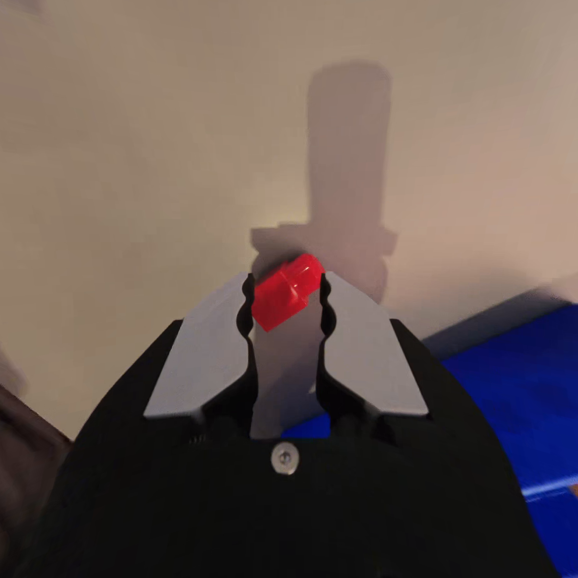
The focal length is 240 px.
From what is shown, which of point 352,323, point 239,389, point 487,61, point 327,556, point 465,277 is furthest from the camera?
point 465,277

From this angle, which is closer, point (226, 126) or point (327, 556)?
point (327, 556)

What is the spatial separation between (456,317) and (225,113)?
8.76 inches

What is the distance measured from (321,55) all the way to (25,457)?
514 millimetres

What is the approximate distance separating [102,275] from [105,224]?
4.6 cm

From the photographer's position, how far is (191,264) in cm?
20.0

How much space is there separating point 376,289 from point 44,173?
0.894 ft

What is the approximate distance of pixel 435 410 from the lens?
0.06 metres

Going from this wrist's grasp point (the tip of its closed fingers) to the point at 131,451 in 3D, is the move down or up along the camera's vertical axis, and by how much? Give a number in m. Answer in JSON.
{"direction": "down", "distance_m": 0.043}

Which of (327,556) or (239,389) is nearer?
(327,556)

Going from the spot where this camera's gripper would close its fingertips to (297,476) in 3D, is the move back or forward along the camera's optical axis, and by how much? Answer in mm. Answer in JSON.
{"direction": "back", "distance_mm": 98}

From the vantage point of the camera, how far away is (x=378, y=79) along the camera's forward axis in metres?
0.14

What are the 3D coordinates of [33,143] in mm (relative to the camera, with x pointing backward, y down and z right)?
(-181, -109, -191)

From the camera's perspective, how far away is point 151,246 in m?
0.20

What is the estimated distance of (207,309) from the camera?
100 mm

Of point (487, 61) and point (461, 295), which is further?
point (461, 295)

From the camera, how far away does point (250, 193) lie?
0.575ft

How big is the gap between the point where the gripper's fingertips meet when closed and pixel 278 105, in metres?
0.11

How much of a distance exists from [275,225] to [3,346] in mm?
325

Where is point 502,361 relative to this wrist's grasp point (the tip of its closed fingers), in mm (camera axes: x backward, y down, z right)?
(-16, 55, 144)

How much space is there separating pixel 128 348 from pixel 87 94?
206mm

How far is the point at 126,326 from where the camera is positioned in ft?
0.76

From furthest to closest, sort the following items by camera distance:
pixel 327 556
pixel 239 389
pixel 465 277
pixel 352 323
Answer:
1. pixel 465 277
2. pixel 352 323
3. pixel 239 389
4. pixel 327 556

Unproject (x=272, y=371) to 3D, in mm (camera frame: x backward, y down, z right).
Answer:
(-228, 78, -15)

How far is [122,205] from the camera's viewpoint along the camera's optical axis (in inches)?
7.47

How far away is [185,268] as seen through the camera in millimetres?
202

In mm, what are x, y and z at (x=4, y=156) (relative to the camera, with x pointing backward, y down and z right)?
(-187, -102, -220)
